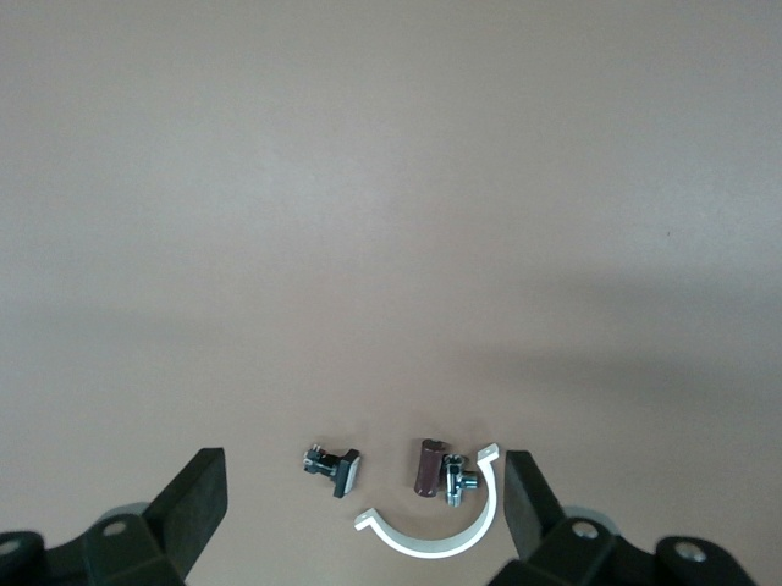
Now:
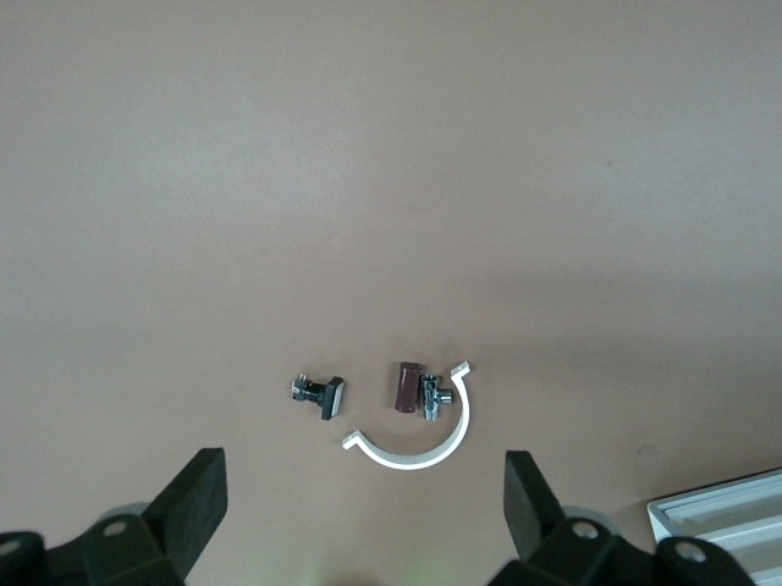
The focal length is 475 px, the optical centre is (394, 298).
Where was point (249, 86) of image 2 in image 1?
[276, 138]
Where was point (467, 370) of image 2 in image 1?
[496, 455]
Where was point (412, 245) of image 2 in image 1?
[441, 314]
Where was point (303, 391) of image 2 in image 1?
[316, 463]
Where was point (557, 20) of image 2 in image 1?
[615, 75]
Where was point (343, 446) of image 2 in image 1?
[356, 526]
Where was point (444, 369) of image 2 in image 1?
[470, 449]
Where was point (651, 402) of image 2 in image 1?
[709, 505]
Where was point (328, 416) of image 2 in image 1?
[340, 494]
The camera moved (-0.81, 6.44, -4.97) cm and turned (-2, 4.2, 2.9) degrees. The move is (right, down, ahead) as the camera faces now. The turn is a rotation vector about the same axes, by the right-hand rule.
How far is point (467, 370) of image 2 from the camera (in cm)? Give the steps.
Match in image 1: (496, 455)
Lens distortion: small
Without the rotation = (496, 455) rotated by (2, -4.2, -2.9) degrees = (466, 431)
Shift in y = 431 - 370 = 61 px
Pixels from centre = 431 - 298 = 133 px
Depth = (focal length * move down - pixels from centre * move ahead) / shift = (475 * 6.44 - 133 * (-4.97)) / 61 = (3059 - (-661.01)) / 61 = 3720.01 / 61 = 61.0 cm
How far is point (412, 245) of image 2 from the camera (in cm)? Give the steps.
Match in image 1: (441, 314)
Lens distortion: small
Without the rotation = (441, 314) rotated by (2, -4.2, -2.9) degrees = (406, 296)
Shift in y = 296 - 245 = 51 px
Pixels from centre = 296 - 298 = -2 px
Depth = (focal length * move down - pixels from centre * move ahead) / shift = (475 * 6.44 - (-2) * (-4.97)) / 51 = (3059 - 9.94) / 51 = 3049.06 / 51 = 59.8 cm
